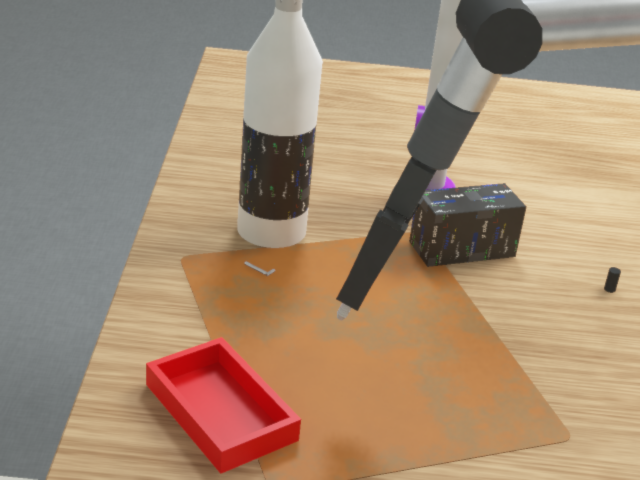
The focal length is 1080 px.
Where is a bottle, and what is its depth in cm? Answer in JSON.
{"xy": [279, 130], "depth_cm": 125.1}
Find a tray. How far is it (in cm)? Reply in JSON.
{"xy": [222, 404], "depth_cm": 107.8}
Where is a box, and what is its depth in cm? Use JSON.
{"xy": [467, 224], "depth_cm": 131.4}
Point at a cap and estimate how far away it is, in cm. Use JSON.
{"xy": [612, 279], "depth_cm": 131.0}
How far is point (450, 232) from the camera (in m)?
1.31
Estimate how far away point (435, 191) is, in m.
1.34
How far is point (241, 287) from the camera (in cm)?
125.8
